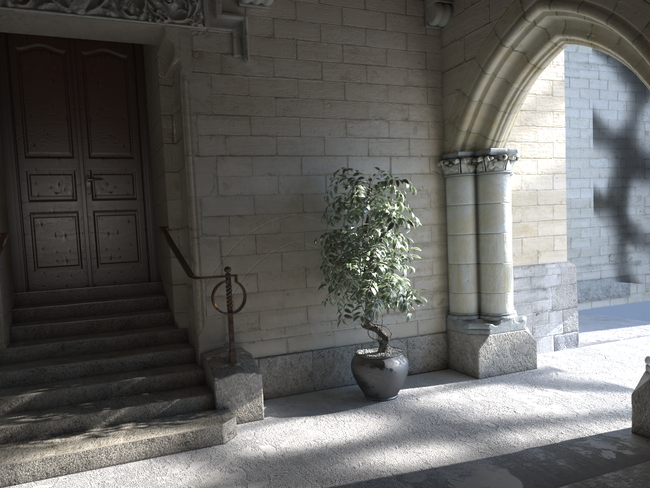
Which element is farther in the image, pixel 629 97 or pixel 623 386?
pixel 629 97

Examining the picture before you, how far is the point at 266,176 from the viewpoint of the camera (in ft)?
12.9

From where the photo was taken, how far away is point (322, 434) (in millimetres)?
3267

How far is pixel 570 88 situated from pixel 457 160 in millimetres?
4312

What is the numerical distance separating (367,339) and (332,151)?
1440 mm

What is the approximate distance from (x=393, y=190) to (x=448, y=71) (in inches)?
45.0

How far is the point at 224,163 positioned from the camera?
381cm

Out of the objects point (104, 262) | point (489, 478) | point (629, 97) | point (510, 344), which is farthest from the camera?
point (629, 97)

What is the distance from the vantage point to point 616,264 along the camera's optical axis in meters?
5.28

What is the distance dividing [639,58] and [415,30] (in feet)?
5.81

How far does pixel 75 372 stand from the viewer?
3.62 meters

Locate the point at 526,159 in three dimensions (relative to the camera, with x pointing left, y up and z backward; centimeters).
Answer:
(-174, 96, -486)

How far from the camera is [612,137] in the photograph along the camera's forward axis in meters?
5.22

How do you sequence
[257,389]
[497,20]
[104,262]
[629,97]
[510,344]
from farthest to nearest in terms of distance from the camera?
[629,97], [104,262], [510,344], [497,20], [257,389]

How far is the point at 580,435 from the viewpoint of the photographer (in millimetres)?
3080

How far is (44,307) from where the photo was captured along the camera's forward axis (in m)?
4.21

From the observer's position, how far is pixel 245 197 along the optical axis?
3.88 metres

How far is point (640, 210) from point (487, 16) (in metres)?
5.60

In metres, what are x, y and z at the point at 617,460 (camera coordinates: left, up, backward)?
(-1.43, -0.93, -2.74)

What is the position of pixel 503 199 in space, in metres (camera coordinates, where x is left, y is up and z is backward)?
(-1.36, 0.54, -4.29)

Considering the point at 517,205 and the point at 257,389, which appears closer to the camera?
the point at 257,389

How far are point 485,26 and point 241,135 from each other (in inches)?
74.1

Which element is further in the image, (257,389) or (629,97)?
(629,97)
